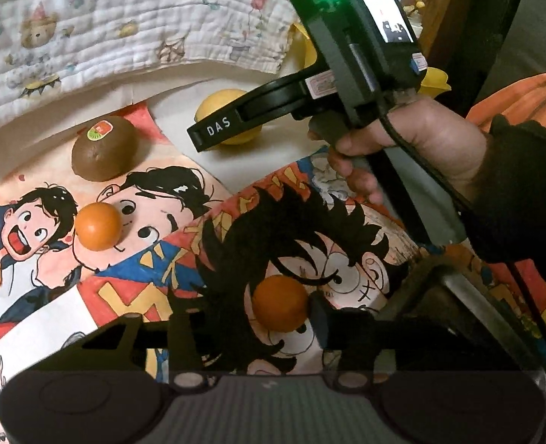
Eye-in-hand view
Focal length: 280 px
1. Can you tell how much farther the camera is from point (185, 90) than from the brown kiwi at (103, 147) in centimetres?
10.4 cm behind.
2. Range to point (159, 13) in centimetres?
It's about 17.5 cm away.
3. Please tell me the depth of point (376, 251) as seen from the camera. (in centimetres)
About 21.6 cm.
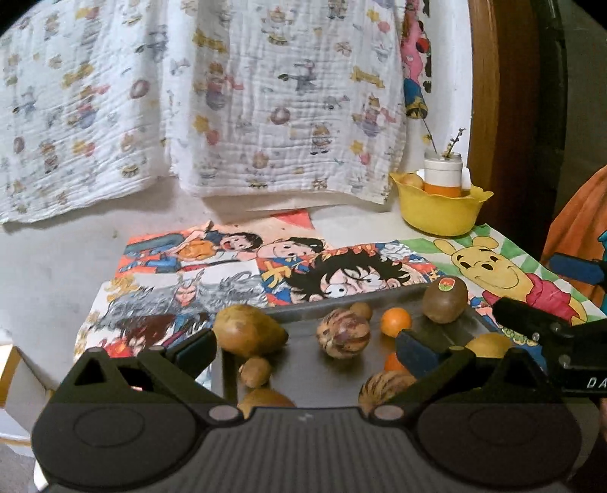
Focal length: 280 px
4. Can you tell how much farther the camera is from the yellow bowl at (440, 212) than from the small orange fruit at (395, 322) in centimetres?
19.4 cm behind.
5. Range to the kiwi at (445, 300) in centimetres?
It's about 28.6 cm away.
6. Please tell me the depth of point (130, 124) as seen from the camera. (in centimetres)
About 36.9 cm.
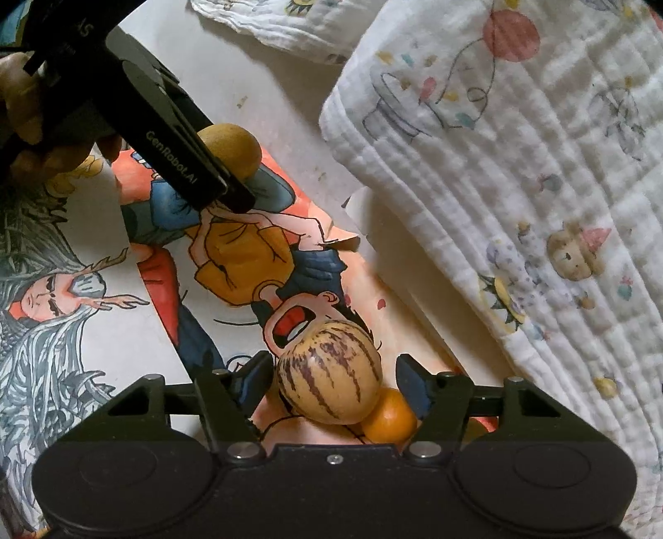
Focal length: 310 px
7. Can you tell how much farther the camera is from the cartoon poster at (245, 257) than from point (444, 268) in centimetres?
5.3 cm behind.
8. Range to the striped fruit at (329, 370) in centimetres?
It's about 13.1 cm away.
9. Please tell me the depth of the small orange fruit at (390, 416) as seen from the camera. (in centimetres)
About 15.1 cm.
